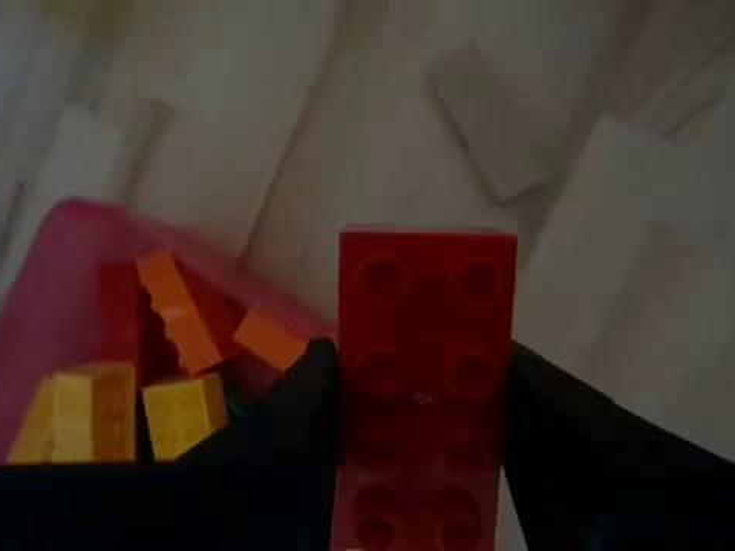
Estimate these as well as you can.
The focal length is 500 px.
the camera and pixel (39, 417) more than 490 mm apart?
no

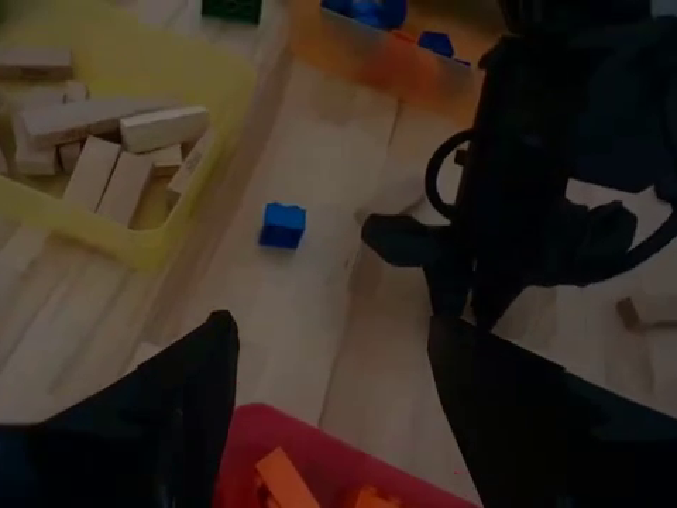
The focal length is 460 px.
the camera and pixel (573, 332) more than 300 mm apart?
yes

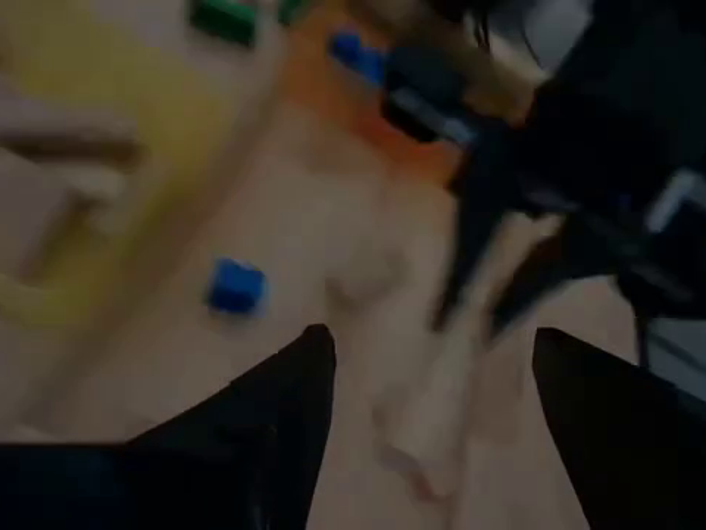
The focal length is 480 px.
the camera and pixel (530, 380) more than 690 mm apart?
no

